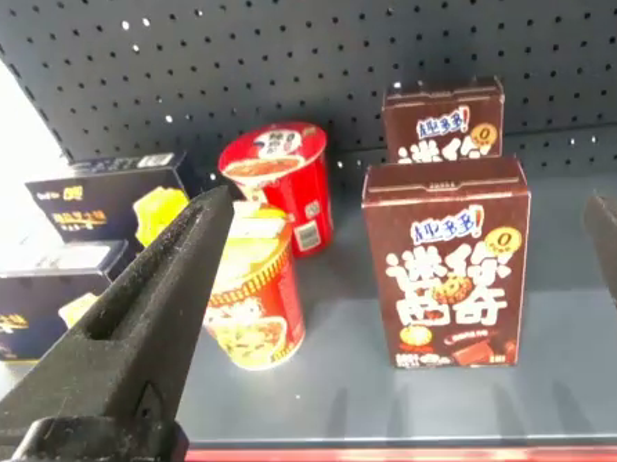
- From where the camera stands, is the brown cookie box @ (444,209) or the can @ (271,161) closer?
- The brown cookie box.
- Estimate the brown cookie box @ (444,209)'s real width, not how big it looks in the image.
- About 8.7 cm.
